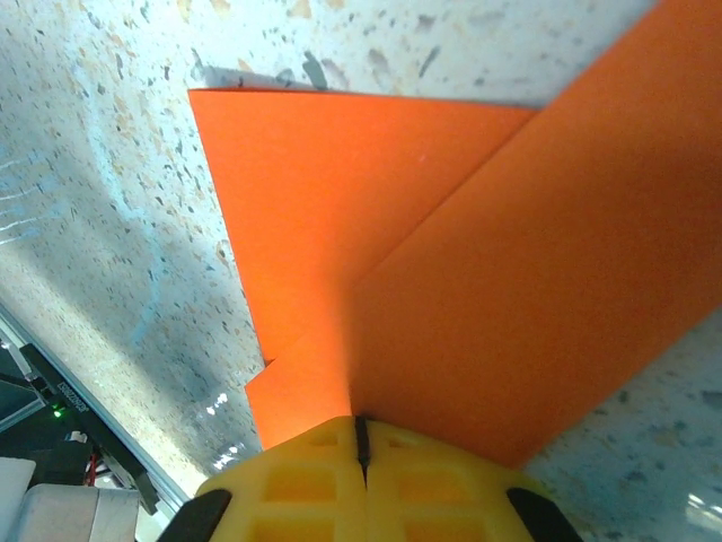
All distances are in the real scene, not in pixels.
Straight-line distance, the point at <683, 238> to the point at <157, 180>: 0.099 m.
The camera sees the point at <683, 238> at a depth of 0.041 m.
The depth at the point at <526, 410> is 0.063 m.
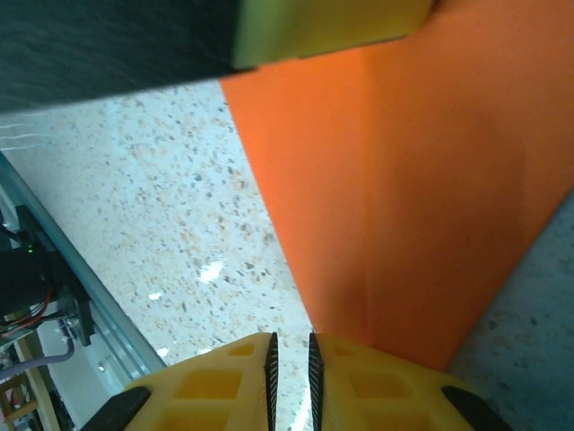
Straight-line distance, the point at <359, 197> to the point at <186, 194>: 0.082 m.
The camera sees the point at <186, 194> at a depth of 0.139 m.
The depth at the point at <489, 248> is 0.064 m.
